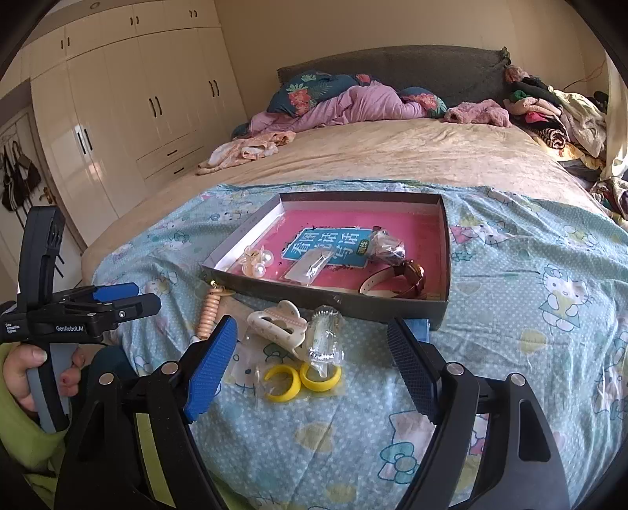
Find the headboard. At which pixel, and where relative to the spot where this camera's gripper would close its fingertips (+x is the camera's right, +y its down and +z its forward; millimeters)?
[392,63], offset (654, -1615, 1267)

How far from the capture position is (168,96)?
166.9 cm

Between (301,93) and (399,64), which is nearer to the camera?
(301,93)

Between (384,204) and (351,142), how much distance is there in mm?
628

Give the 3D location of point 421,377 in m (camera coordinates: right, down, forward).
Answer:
(0.042, 0.046, 0.076)

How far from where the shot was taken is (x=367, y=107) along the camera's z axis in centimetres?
124.4

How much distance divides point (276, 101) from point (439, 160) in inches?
45.01

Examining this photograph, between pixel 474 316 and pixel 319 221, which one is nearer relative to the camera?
pixel 474 316

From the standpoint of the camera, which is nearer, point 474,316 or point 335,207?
point 474,316

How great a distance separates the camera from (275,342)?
0.220 meters

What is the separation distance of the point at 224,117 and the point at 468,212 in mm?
2877

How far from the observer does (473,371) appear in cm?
15.7

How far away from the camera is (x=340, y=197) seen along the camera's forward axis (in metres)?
0.413

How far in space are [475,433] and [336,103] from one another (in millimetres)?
1627

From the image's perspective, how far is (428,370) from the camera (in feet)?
0.246

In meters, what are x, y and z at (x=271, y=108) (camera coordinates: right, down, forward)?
(-0.253, -0.938, 1.285)

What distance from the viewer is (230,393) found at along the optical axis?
199 millimetres

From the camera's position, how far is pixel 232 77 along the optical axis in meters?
2.242
